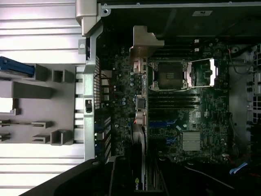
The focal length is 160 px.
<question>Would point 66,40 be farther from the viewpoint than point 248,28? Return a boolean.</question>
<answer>true</answer>
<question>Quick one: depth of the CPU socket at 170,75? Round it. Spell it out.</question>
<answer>thirty-nine centimetres</answer>
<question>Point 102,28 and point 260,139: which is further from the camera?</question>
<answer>point 260,139</answer>
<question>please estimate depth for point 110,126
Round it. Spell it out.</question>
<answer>thirty-eight centimetres</answer>
